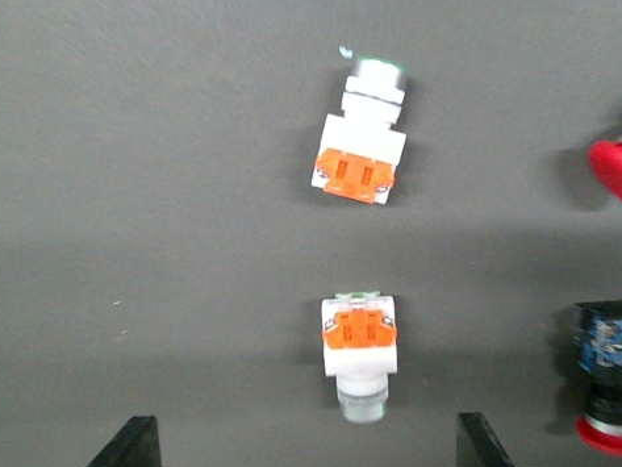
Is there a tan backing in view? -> No
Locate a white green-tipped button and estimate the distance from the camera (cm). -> (362, 355), 25.2 centimeters
